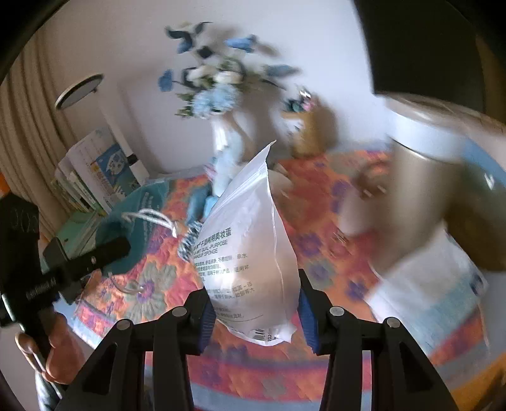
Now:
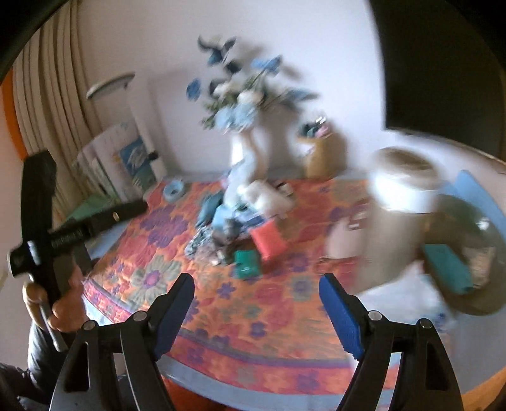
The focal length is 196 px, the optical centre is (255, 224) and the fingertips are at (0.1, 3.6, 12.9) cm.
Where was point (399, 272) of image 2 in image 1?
[428, 236]
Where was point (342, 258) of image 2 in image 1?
[357, 233]
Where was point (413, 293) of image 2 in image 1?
[444, 258]
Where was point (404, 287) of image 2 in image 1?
[432, 252]
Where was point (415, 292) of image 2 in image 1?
[446, 257]
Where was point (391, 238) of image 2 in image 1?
[420, 196]
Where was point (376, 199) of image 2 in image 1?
[400, 150]
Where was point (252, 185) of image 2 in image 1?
[242, 166]
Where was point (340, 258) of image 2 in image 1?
[355, 234]
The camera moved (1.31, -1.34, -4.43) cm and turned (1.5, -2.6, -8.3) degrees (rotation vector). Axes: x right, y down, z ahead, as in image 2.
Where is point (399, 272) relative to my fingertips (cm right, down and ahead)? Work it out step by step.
Same point in image 1: (428, 236)
Lens distortion: too large to triangulate
Estimated depth ≈ 17.1 cm
Right of the camera ≈ 16.3 cm
Down from the camera ≈ 5.5 cm
Offset = (right, down, depth) - fingertips = (16.3, 5.5, 17.1) - (0.1, 3.6, 12.9) = (16.2, 1.9, 4.2) cm
Between the fingers? no
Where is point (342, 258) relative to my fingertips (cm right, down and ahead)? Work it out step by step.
Same point in image 1: (357, 233)
Lens distortion: too large to triangulate
Estimated depth ≈ 28.4 cm
Right of the camera ≈ 13.7 cm
Down from the camera ≈ 5.5 cm
Offset = (right, down, depth) - fingertips = (13.7, 5.5, 28.4) - (0.1, 3.6, 12.9) = (13.6, 1.9, 15.5) cm
Between the fingers? no
